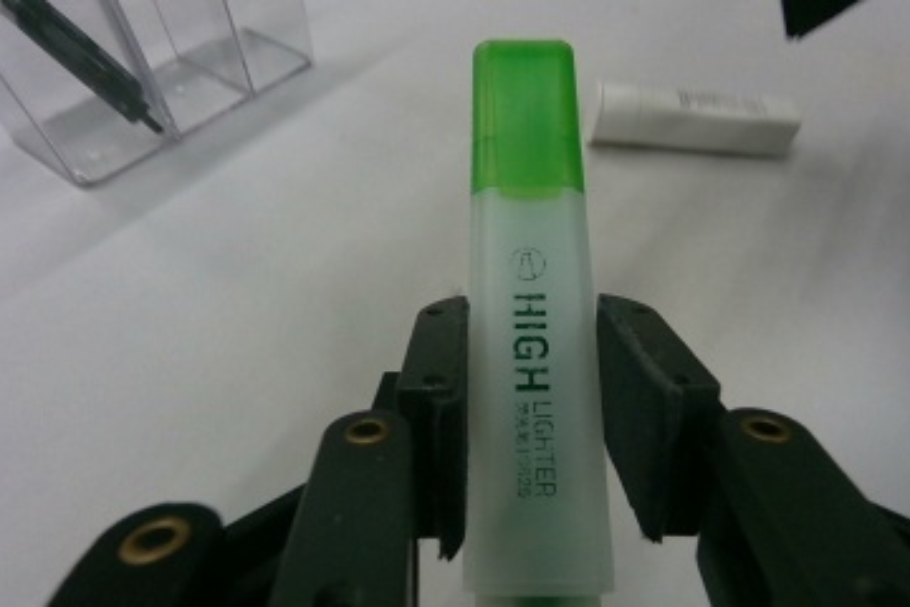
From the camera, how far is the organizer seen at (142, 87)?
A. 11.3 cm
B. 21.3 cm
B. 21.3 cm
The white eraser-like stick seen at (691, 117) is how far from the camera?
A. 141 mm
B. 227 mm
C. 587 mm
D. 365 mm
B. 227 mm
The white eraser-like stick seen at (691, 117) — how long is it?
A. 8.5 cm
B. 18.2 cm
A. 8.5 cm
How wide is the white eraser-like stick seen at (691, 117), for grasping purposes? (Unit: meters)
0.024 m
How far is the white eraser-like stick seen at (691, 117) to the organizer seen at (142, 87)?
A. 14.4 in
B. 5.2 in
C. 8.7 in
C. 8.7 in
